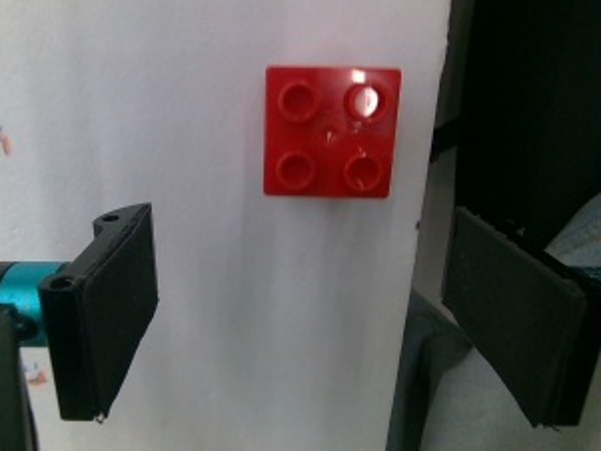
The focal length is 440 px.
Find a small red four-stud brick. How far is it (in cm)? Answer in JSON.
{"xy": [330, 130], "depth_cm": 10.2}
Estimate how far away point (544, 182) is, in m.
0.255
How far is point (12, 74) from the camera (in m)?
0.145
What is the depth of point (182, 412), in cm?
18.0
